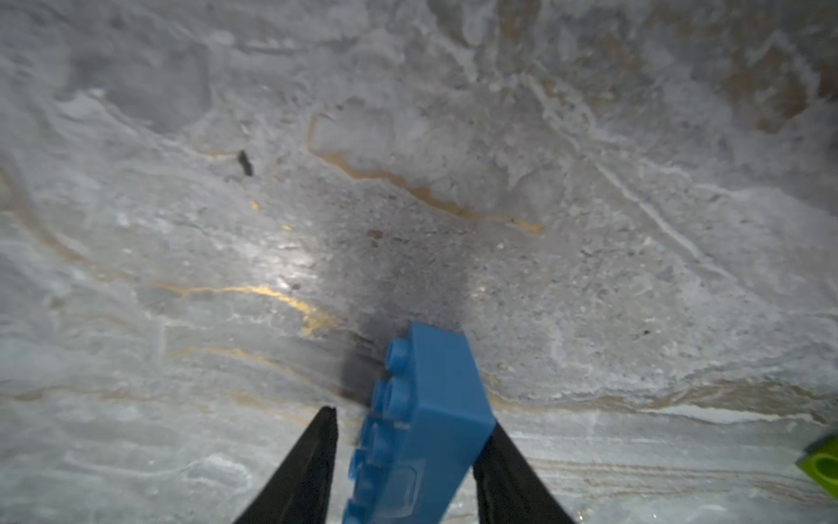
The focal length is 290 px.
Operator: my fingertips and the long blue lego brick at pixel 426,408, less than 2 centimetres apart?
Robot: no
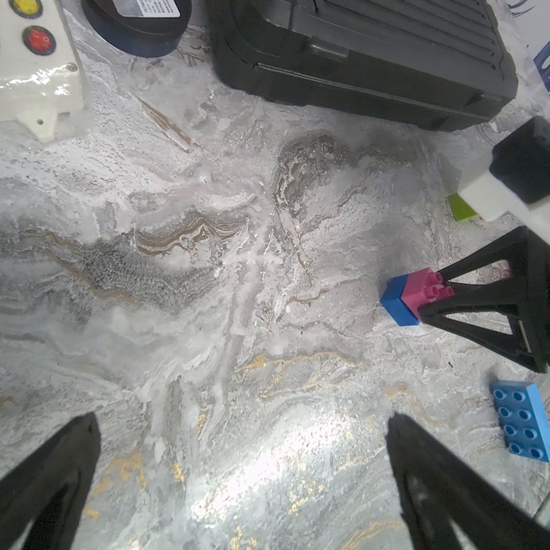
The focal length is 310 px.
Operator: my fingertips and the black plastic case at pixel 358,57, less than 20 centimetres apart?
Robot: no
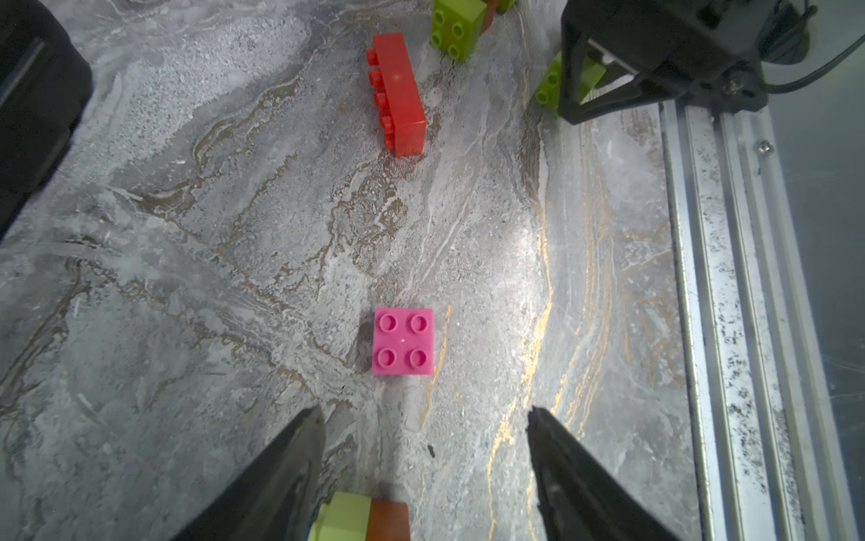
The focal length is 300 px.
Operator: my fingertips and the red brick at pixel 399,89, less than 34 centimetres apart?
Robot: yes
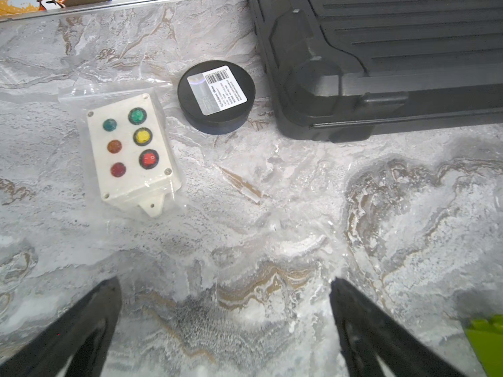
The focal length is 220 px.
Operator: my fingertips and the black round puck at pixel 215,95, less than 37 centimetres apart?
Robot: yes
